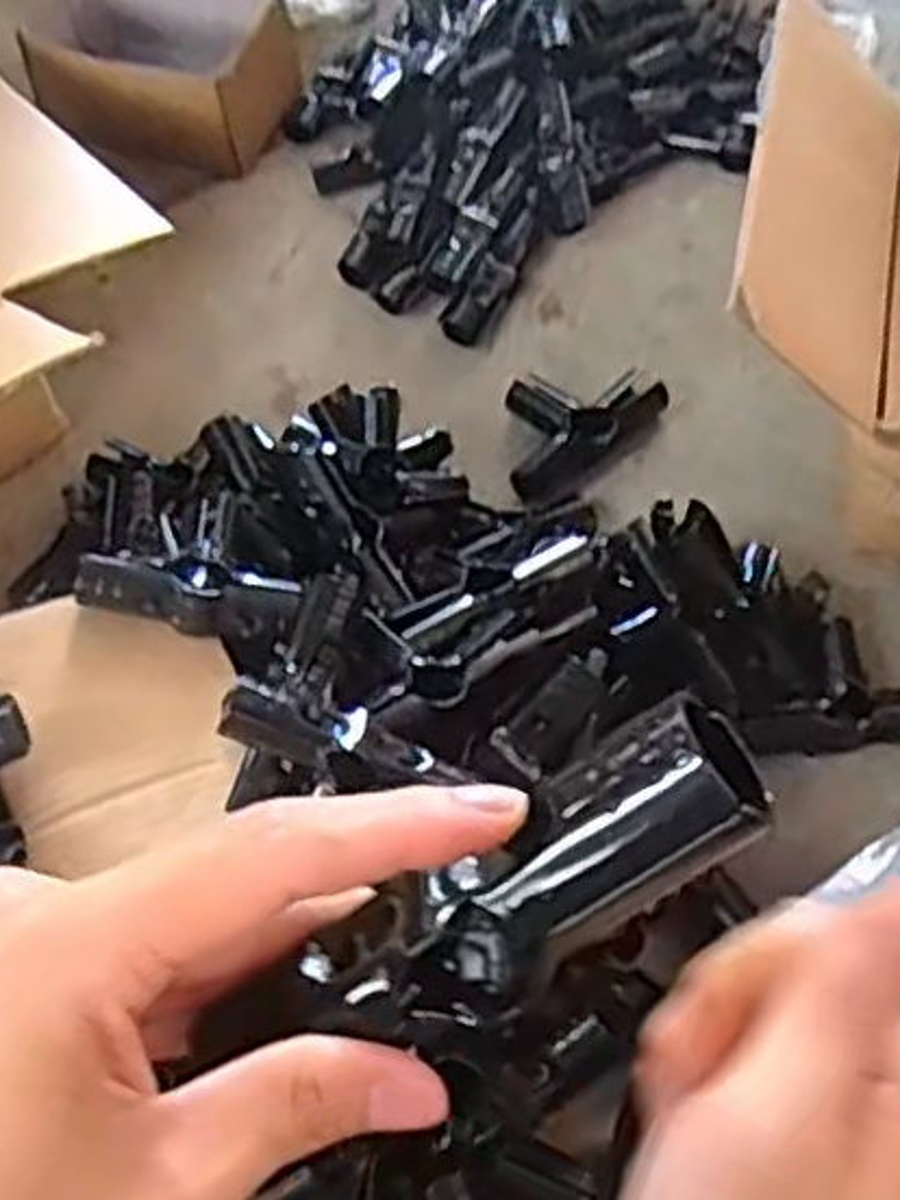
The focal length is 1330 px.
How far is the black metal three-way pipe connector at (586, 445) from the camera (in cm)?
97.4
